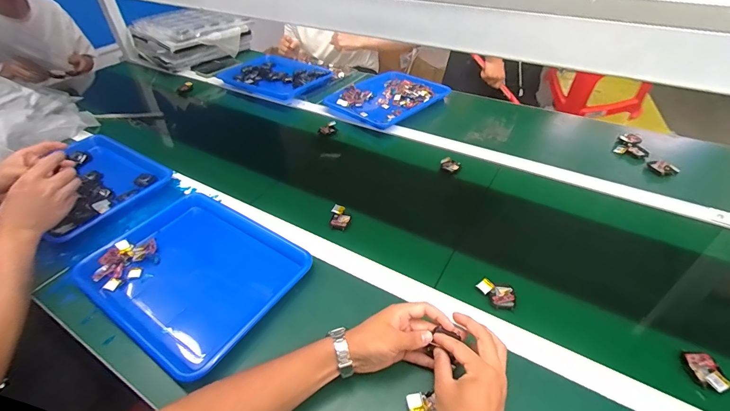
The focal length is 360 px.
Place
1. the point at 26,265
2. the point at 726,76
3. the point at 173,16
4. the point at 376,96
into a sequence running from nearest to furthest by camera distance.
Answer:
the point at 726,76
the point at 26,265
the point at 376,96
the point at 173,16

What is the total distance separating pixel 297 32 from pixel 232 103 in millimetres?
376

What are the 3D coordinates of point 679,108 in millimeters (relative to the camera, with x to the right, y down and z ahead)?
(1832, -565, 2086)

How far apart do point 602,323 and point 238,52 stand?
4.497ft

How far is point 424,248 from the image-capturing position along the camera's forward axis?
0.625 meters

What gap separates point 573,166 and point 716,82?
62.6 cm

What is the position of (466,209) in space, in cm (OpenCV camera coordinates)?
(22.4, 0.8, 78.8)

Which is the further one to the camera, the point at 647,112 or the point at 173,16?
the point at 647,112

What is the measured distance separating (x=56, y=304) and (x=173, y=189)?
28.4 cm

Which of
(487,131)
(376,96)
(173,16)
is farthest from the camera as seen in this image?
(173,16)

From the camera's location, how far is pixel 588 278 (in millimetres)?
706

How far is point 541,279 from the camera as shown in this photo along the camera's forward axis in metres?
0.745

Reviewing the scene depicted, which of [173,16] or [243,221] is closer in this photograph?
[243,221]

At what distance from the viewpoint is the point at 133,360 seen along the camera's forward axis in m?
0.510

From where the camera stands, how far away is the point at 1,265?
538 millimetres

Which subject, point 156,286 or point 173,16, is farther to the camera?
point 173,16

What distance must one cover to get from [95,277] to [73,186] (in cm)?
15.6

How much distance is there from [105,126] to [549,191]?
115.9cm

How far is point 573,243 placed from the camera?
0.694 meters

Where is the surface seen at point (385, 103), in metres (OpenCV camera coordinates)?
(0.057, -0.289, 1.016)

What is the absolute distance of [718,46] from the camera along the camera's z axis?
24.3 centimetres

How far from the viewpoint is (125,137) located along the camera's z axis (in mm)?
1104

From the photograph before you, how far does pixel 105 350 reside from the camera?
50.2 cm
